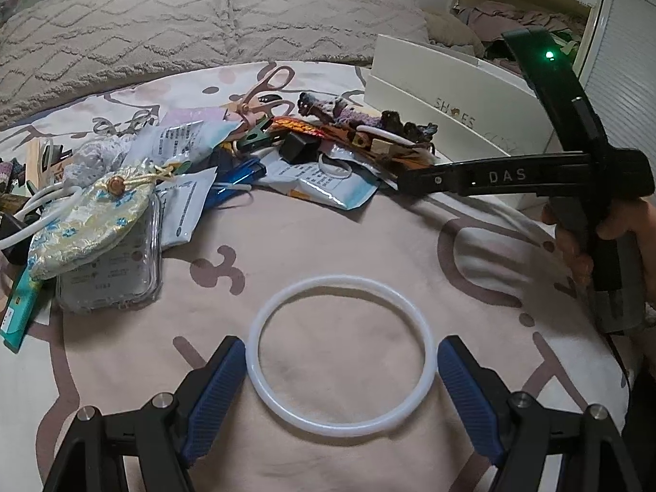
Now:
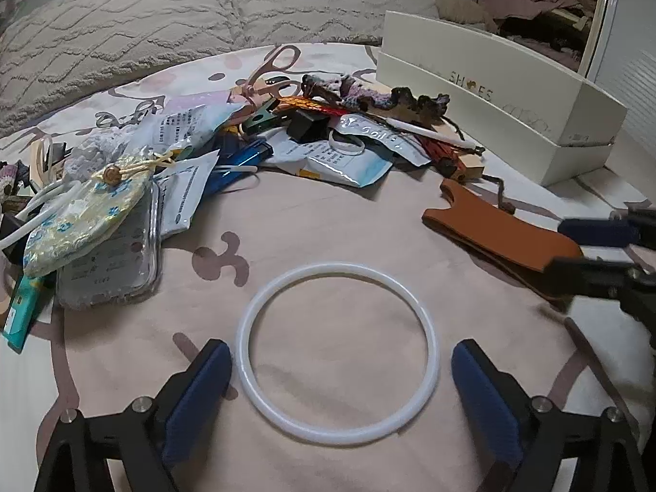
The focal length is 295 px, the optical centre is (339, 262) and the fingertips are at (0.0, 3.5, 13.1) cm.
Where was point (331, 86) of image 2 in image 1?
[326, 107]
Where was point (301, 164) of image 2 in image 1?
[292, 185]
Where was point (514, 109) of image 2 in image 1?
[495, 137]
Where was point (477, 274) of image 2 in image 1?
[453, 293]
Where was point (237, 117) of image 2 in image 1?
[232, 135]
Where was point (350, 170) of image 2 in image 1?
[338, 192]
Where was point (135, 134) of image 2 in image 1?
[133, 144]
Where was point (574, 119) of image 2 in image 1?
[550, 147]
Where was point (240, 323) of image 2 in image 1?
[250, 327]
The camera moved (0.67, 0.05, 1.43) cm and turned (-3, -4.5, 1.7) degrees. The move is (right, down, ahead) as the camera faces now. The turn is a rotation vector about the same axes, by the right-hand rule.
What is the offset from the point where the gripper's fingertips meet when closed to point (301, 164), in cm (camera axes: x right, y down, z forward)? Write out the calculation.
Same point in image 1: (292, 185)
Lens distortion: too large to triangulate
Depth by eye ≈ 19.2 cm
Right of the camera ≈ -2.6 cm
Down from the camera ≈ -6.6 cm
From the fingertips = (right, down, depth) - fingertips = (-2.6, -6.6, 19.2) - (0.0, 3.5, 13.1) = (-2.6, -10.1, 6.1) cm
Between the fingers? no
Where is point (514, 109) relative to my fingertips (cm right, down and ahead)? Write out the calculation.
Same point in image 1: (495, 137)
Lens distortion: too large to triangulate
Depth by eye ≈ 22.1 cm
Right of the camera ≈ 17.0 cm
Down from the camera ≈ -14.9 cm
From the fingertips = (right, down, depth) - fingertips = (17.0, -14.9, 22.1) - (0.0, 3.5, 13.1) = (17.0, -18.4, 9.0) cm
Between the fingers? no
